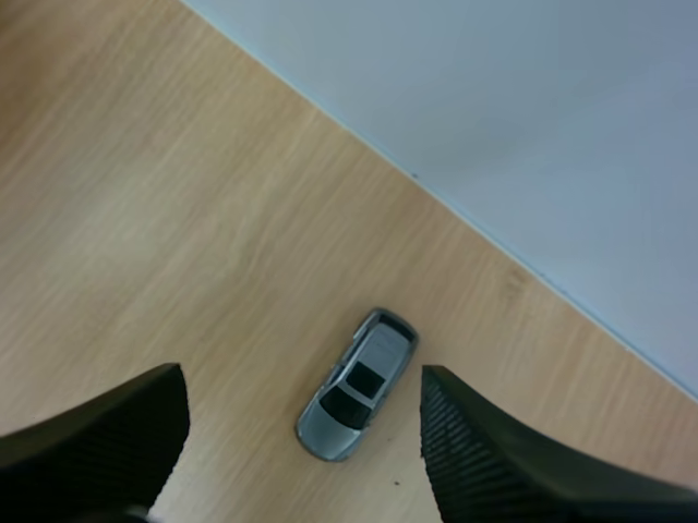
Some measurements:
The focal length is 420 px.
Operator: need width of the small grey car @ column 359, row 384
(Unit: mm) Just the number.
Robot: 24
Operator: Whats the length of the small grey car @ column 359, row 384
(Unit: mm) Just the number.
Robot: 65
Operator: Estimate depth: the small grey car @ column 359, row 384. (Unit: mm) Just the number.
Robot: 168
